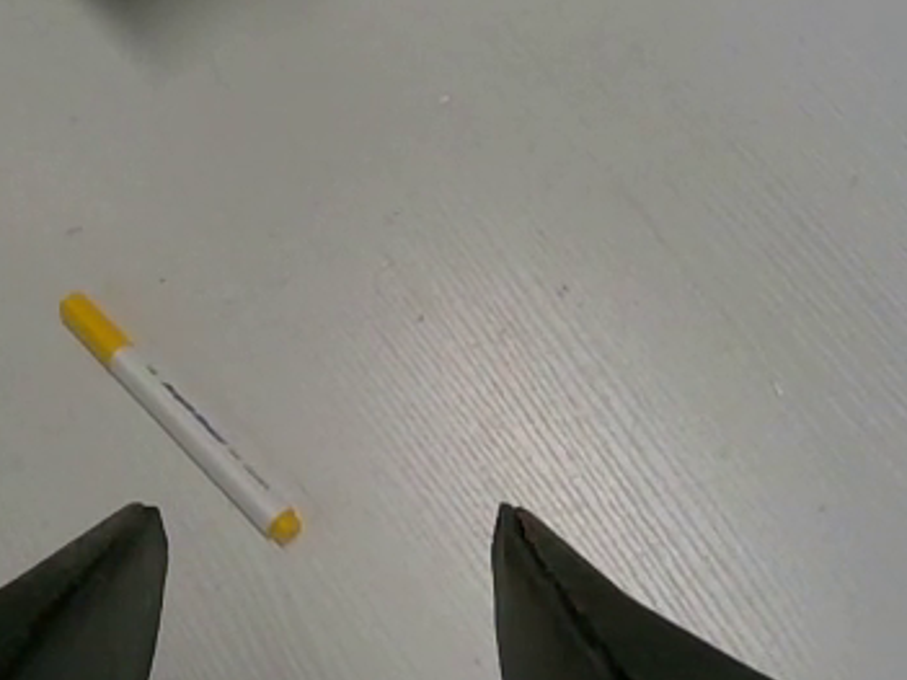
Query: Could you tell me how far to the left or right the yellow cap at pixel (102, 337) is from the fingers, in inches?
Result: Left by 4 in
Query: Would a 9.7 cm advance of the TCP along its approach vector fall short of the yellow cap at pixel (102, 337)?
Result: Yep
